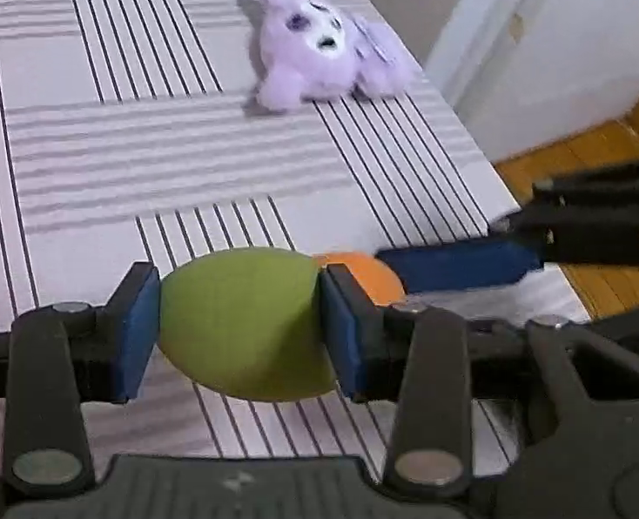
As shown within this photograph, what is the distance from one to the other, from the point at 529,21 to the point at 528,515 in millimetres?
1040

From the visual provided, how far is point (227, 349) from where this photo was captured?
0.150 metres

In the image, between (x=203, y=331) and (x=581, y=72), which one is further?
(x=581, y=72)

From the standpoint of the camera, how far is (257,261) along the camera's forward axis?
0.155 meters

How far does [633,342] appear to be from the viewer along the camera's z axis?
6.13 inches

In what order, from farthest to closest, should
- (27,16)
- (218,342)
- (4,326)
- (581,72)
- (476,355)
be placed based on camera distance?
(581,72), (27,16), (4,326), (218,342), (476,355)

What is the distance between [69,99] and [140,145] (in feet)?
0.161

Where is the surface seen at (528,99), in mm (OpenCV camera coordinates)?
(421, -299, 1218)

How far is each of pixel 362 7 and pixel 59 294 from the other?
12.55 inches

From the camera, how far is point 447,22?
0.923 m

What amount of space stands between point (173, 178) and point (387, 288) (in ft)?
0.502

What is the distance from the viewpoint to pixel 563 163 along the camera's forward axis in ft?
4.966

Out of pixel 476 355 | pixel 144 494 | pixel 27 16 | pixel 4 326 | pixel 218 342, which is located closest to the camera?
pixel 144 494

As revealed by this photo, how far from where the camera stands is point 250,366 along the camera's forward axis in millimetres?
150

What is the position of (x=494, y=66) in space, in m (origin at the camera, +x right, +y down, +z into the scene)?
(0.308, -0.320, 1.062)

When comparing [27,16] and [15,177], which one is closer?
[15,177]

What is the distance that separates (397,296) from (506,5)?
883 millimetres

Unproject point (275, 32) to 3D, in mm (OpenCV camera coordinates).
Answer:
(-25, -132, 363)

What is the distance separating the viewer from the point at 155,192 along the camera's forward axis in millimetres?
312

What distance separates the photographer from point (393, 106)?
0.409 meters

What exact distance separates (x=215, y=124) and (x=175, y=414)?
16.6 cm

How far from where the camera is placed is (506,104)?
1176 millimetres

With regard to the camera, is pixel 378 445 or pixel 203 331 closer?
pixel 203 331
